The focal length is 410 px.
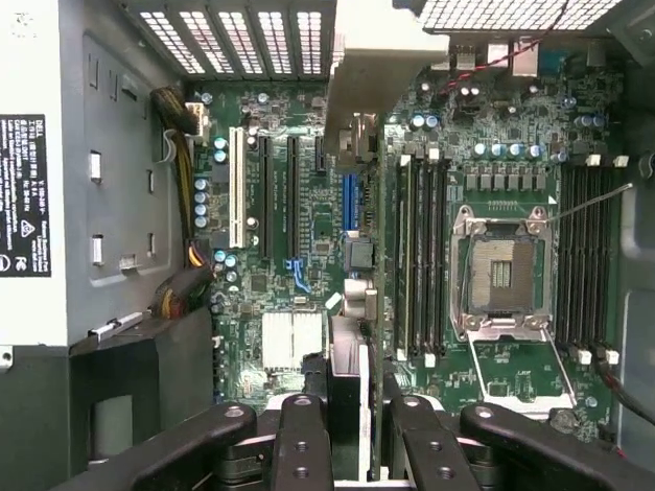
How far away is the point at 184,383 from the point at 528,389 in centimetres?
25.5

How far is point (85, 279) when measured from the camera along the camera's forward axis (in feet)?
0.588

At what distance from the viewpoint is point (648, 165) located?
29.0 centimetres

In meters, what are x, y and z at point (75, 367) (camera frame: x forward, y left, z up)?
(0.167, 0.104, -0.050)

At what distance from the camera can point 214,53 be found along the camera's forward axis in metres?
0.262

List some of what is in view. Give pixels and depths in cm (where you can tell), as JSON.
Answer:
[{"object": "gpu", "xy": [366, 90]}, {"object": "empty processor socket", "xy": [501, 273], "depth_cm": 31.2}]

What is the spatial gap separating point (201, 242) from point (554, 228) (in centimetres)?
26.3

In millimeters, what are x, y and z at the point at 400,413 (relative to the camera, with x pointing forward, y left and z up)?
(104, -19, -43)

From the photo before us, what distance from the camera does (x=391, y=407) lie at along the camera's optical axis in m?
0.110

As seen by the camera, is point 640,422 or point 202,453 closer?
point 202,453

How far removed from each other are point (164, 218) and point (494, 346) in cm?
25.9

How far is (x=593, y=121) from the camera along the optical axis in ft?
1.000

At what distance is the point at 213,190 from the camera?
30.7cm

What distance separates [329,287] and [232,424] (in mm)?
217

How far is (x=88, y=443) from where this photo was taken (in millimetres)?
174

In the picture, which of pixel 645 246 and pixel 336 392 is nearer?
pixel 336 392

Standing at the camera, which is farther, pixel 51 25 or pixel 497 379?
pixel 497 379

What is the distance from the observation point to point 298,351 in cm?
30.6
